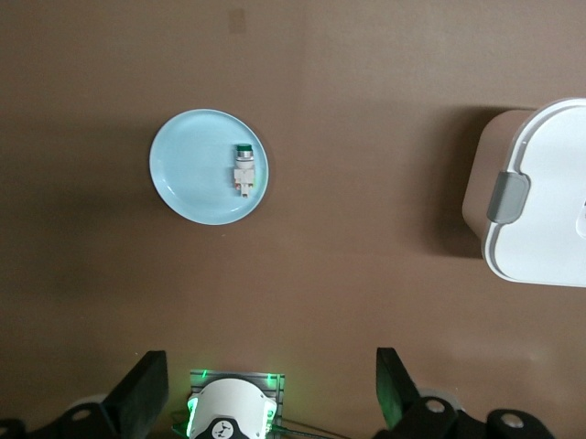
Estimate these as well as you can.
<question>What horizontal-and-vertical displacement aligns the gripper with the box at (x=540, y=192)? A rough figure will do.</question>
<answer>31 cm to the right / 8 cm up</answer>
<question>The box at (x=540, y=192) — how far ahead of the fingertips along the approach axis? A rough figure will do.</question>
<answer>27 cm</answer>
